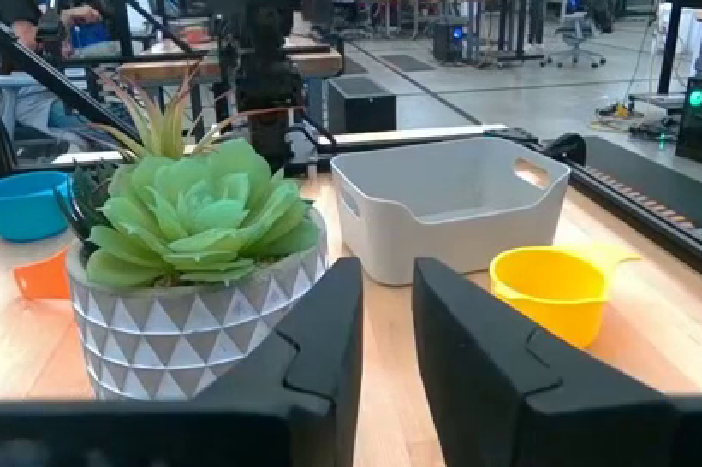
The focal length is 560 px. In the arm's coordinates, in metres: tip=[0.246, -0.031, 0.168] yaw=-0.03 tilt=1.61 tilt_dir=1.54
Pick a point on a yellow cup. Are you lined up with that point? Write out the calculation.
Yellow cup: at (552, 279)
Going straight down, the gripper lands: below the picture
Gap right in the picture ≈ 0.140 m
Gap up in the picture ≈ 0.271 m
Picture right, in the arm's axes = (cos(yaw), sin(yaw)) = (cos(-0.03), sin(-0.03)) = (1.000, -0.030)
Picture up, in the arm's axes = (-sin(yaw), cos(yaw)) = (0.030, 1.000)
Move = gap right * picture right + gap up * picture up = 0.140 * (1.000, -0.030) + 0.271 * (0.030, 1.000) = (0.148, 0.267) m
Goal = tip + move = (0.246, -0.031) + (0.148, 0.267) = (0.394, 0.236) m
Length of the move = sqrt(0.148^2 + 0.267^2) = 0.305 m
Lined up (within 0.02 m)? 0.305 >= 0.02, so no
